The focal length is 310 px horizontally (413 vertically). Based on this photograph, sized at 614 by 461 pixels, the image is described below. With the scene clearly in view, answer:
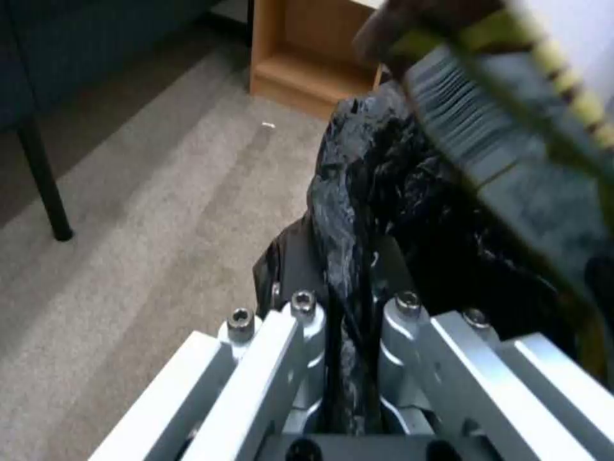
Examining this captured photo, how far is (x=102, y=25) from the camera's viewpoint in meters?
0.530

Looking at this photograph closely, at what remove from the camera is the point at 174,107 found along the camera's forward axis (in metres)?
0.892

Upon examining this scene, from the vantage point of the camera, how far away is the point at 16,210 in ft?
1.867

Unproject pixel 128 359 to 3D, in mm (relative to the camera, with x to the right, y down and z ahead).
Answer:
(-255, 139, 447)

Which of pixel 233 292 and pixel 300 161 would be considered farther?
pixel 300 161

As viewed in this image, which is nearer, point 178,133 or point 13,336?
point 13,336

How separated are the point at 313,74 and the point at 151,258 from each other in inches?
27.55

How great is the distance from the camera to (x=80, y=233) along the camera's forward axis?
22.41 inches

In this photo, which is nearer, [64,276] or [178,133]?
[64,276]

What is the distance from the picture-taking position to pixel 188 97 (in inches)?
36.87

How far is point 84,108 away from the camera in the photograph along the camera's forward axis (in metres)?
0.803

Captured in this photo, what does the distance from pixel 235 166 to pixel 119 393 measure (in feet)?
1.512

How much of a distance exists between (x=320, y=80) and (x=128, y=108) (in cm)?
56.7

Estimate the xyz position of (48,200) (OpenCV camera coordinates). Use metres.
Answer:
(-0.423, -0.037, 0.512)

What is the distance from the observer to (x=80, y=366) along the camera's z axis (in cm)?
42.9

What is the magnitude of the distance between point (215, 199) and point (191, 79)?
0.481 metres

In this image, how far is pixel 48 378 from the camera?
0.413m

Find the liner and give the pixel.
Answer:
[384, 192]
